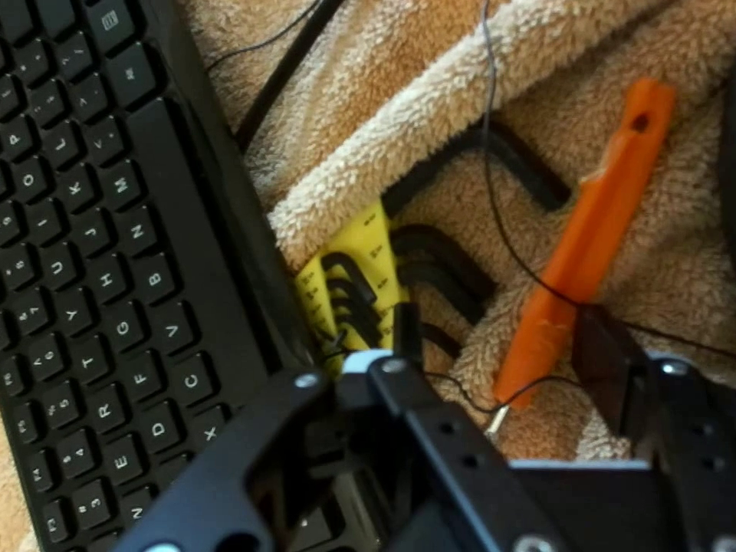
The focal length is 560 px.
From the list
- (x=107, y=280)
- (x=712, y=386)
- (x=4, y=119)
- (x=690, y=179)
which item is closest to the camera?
(x=712, y=386)

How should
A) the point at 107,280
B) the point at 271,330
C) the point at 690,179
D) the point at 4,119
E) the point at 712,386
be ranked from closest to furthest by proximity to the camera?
the point at 712,386 < the point at 690,179 < the point at 271,330 < the point at 107,280 < the point at 4,119

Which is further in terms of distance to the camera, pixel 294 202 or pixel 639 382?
pixel 294 202

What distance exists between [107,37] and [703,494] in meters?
0.232

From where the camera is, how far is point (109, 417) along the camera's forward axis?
7.98 inches

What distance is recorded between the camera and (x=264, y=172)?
220 mm

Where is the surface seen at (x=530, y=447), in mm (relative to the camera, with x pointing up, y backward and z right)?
(-56, -181, 53)

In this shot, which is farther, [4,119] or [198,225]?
[4,119]

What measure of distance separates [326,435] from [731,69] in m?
0.142

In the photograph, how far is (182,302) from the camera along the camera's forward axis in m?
0.195

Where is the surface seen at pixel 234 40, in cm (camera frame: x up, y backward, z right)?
(9.3, -22.5, -5.2)

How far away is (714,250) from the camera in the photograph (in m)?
0.158

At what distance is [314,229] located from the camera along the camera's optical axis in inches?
7.39

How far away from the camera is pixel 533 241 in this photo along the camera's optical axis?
18.2 cm

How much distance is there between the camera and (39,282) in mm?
224

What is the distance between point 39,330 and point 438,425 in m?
0.185

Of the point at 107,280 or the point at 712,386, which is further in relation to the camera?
the point at 107,280

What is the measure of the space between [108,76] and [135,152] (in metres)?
0.034

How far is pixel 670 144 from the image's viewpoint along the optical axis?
0.525 ft

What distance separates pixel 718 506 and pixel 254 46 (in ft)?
0.684

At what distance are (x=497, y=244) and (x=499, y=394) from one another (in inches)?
1.96

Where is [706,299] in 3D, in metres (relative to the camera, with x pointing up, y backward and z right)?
(-0.007, -0.158, 0.098)

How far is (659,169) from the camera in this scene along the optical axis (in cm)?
16.1
